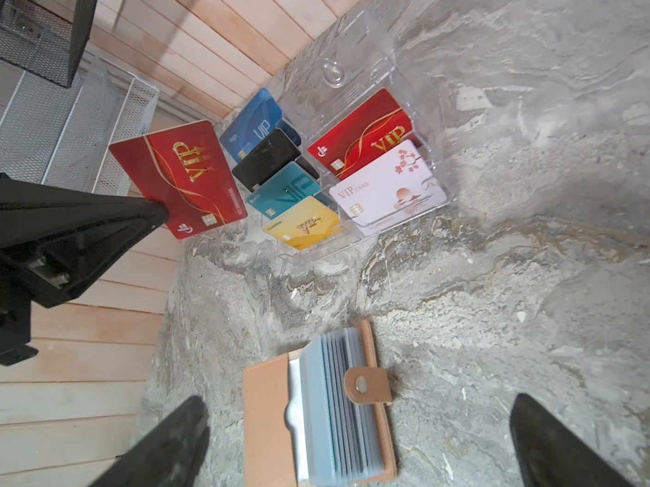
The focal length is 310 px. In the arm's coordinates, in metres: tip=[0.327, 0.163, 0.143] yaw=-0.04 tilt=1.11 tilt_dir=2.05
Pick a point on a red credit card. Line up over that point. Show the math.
Red credit card: at (172, 161)
Going straight down, the gripper lands at: (513, 397)
Offset right in the picture: about -0.110 m
Offset up in the picture: about 0.122 m
Picture right, in the arm's axes = (cos(yaw), sin(yaw)) = (cos(-0.04), sin(-0.04)) = (0.999, -0.040)
Picture up, in the arm's axes = (-sin(yaw), cos(yaw)) = (0.040, 0.999)
Move = offset right * picture right + offset up * picture up = -0.110 * (0.999, -0.040) + 0.122 * (0.040, 0.999) = (-0.105, 0.126) m
Target = tip + move = (0.327, 0.163) + (-0.105, 0.126) = (0.222, 0.289) m
Length of the move = sqrt((-0.105)^2 + 0.126^2) = 0.164 m
Lined up before the move (within 0.02 m)? 0.164 >= 0.02, so no
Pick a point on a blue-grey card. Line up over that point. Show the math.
Blue-grey card: at (293, 184)
Going straight down, the gripper lands at: (513, 397)
Offset right in the picture: about -0.145 m
Offset up in the picture: about 0.171 m
Picture right, in the arm's axes = (cos(yaw), sin(yaw)) = (cos(-0.04), sin(-0.04)) = (0.999, -0.040)
Picture up, in the arm's axes = (-sin(yaw), cos(yaw)) = (0.040, 0.999)
Move = offset right * picture right + offset up * picture up = -0.145 * (0.999, -0.040) + 0.171 * (0.040, 0.999) = (-0.138, 0.177) m
Target = tip + move = (0.327, 0.163) + (-0.138, 0.177) = (0.189, 0.340) m
Length of the move = sqrt((-0.138)^2 + 0.177^2) = 0.224 m
Lined up before the move (within 0.02 m)? 0.224 >= 0.02, so no
